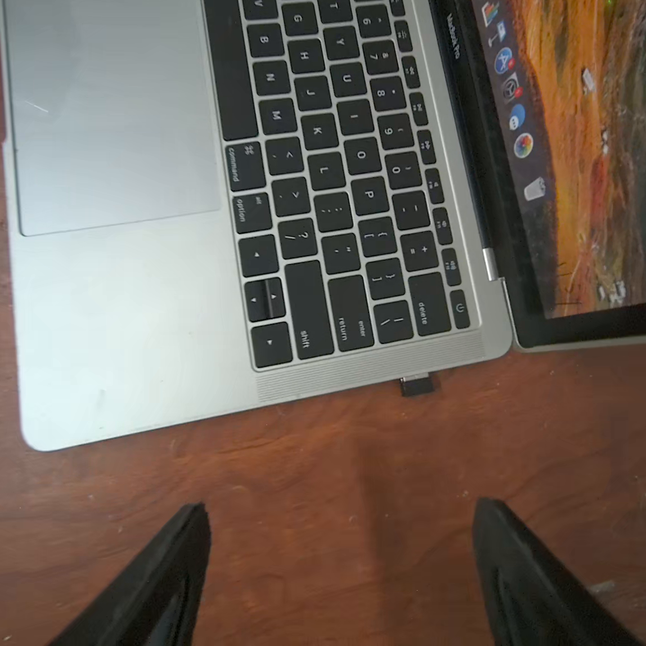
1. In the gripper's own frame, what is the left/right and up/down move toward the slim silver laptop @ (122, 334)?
Left 95 mm; up 3 mm
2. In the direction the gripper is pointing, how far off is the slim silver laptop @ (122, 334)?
About 78 mm
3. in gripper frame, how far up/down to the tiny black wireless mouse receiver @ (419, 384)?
Down 24 mm
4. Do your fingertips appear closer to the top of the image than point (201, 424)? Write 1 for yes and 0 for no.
0
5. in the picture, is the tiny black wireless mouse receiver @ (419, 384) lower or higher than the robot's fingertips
Higher
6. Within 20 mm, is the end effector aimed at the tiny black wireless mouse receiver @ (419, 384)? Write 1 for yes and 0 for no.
0
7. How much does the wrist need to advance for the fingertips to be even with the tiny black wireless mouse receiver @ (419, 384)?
About 81 mm
